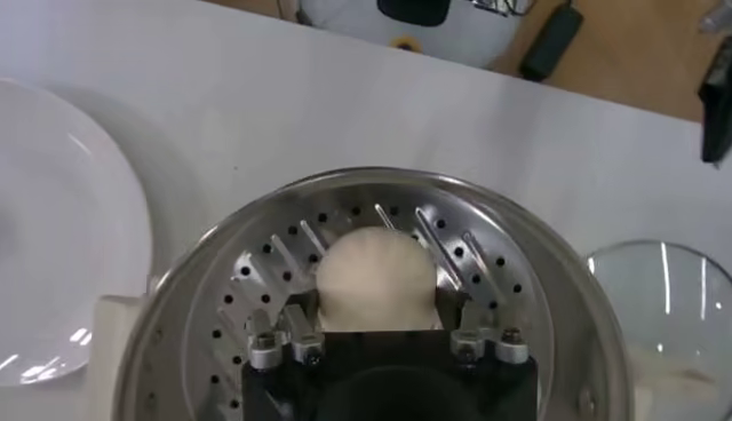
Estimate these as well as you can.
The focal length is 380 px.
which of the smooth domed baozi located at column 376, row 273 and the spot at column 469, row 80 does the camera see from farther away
The spot at column 469, row 80 is more distant.
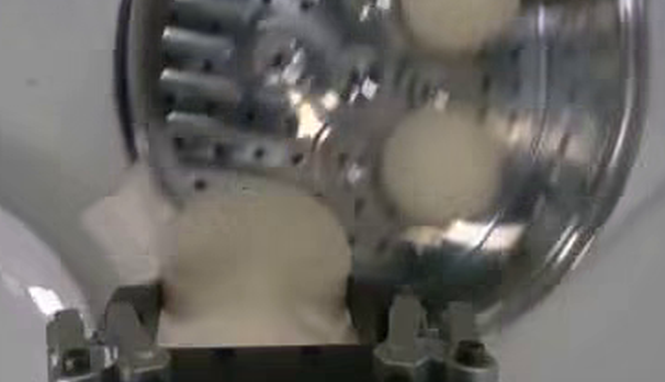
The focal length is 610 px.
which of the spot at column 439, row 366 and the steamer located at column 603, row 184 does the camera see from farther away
The steamer located at column 603, row 184 is more distant.
